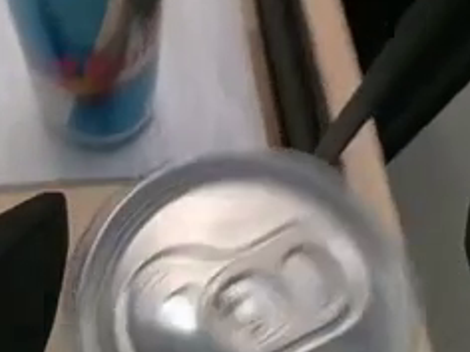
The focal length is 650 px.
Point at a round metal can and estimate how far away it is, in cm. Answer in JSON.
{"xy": [239, 291], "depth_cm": 10.7}
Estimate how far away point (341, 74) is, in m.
0.318
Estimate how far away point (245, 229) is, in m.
0.112
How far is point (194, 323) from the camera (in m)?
0.104
